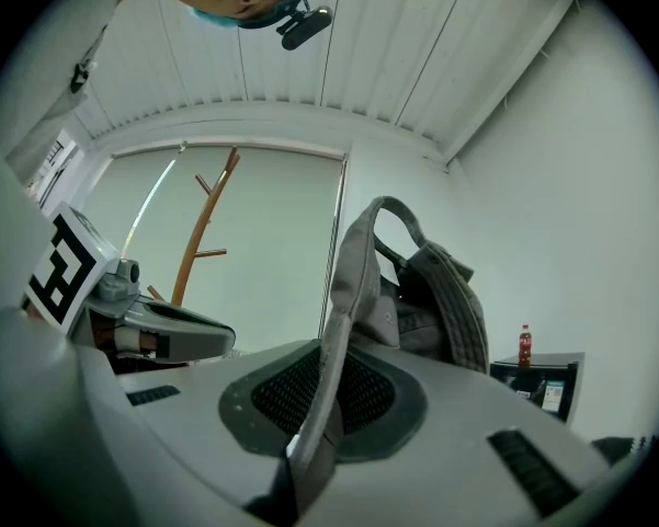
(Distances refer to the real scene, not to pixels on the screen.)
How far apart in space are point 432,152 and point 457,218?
0.701 meters

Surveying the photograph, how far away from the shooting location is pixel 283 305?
97.0 centimetres

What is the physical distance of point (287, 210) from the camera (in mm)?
1163

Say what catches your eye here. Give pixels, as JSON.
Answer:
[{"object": "grey bag", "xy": [427, 300]}]

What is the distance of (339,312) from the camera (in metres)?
0.098

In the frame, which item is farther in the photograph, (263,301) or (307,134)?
(307,134)

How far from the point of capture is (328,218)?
1.185 meters

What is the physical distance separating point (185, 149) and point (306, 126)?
135.8 cm

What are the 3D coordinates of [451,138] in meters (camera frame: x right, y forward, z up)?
(1.137, 1.109, 1.150)

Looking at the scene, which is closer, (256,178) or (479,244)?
(479,244)

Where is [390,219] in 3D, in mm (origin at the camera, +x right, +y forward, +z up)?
(398, 1018, 282)

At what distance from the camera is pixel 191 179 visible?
1.135 meters

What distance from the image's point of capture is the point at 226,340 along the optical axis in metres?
0.128

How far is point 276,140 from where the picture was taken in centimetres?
126.6

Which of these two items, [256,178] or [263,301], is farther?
[256,178]

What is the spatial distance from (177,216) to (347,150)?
5.129ft

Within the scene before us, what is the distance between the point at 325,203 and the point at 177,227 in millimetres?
1192

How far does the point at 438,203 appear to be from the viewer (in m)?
1.131
